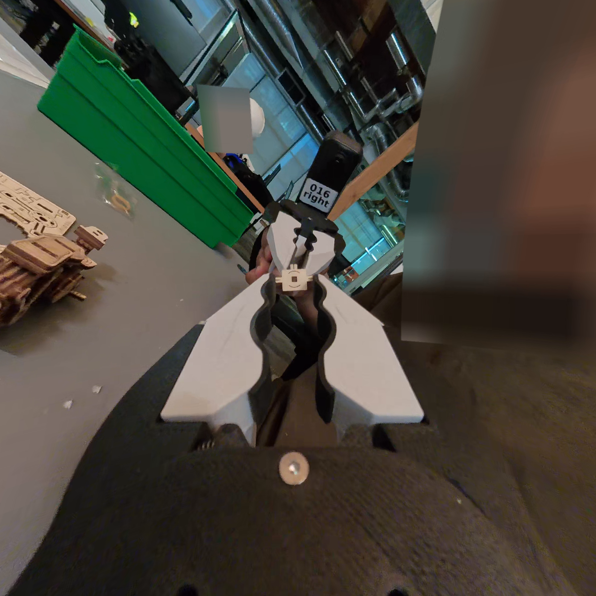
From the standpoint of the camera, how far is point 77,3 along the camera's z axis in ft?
11.268

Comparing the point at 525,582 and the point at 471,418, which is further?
the point at 471,418

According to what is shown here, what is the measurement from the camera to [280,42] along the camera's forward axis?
13.839ft

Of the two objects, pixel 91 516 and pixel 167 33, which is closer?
pixel 91 516

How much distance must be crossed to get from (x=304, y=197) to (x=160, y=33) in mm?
6412

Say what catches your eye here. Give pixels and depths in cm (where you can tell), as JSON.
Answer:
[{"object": "small clear bag", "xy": [116, 196]}, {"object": "green bin", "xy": [135, 135], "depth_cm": 33.6}]

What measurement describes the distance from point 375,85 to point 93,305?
4813 millimetres

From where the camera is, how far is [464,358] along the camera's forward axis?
0.764ft

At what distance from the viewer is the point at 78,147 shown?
0.317m

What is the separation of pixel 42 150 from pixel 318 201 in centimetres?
28.7

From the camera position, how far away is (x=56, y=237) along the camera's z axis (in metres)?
0.130

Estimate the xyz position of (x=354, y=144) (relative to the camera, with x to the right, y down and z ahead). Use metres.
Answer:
(0.059, -0.159, 0.259)

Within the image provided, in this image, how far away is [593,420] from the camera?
6.47 inches

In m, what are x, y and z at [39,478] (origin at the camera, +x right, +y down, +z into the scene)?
(-0.101, 0.070, 0.097)

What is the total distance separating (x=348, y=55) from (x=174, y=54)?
313.4cm

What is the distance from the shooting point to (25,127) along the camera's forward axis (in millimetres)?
254

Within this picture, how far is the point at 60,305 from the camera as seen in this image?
0.153 metres

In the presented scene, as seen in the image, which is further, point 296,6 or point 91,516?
point 296,6
